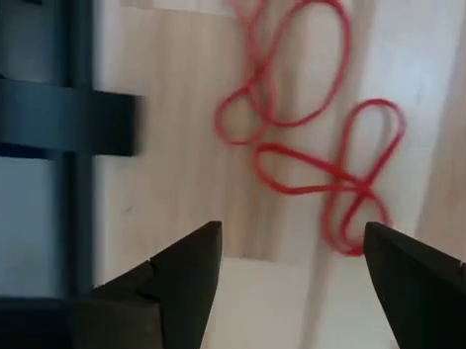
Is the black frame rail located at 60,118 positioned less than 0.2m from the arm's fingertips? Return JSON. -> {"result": true}
